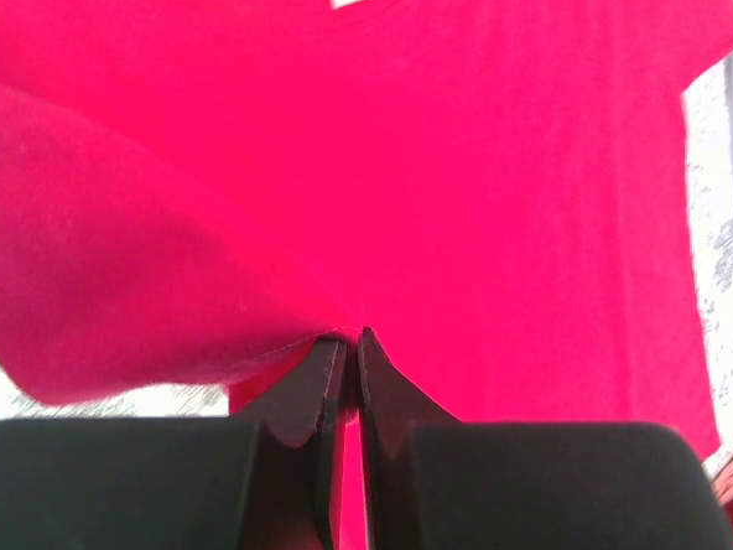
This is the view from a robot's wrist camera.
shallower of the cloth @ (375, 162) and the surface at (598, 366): cloth @ (375, 162)
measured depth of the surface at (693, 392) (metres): 0.513
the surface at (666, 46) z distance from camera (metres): 0.364
